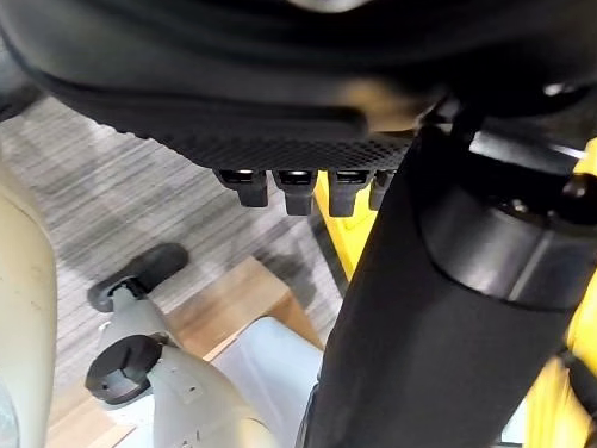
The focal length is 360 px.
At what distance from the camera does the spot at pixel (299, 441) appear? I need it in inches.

3.6

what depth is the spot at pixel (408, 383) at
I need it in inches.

2.3

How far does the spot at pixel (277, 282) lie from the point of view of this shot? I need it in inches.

25.4

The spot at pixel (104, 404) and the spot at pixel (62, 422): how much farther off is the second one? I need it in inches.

8.6

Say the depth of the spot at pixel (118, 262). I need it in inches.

24.7

